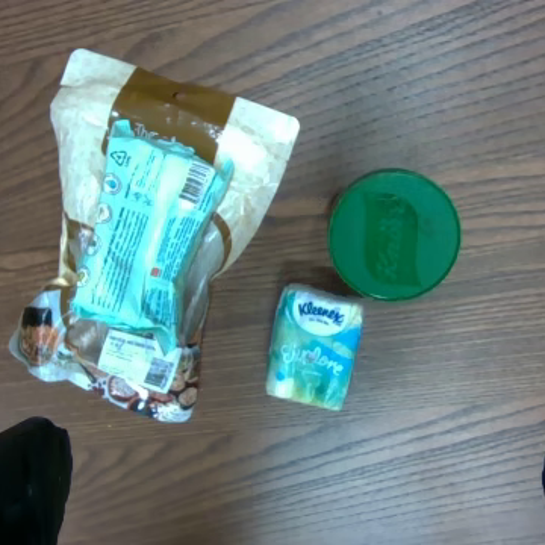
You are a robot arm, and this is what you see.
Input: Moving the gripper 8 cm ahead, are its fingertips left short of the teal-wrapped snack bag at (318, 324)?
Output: yes
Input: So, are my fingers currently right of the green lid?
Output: no
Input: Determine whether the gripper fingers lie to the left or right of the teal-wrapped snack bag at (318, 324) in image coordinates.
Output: left
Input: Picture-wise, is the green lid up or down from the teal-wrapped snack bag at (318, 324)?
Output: up
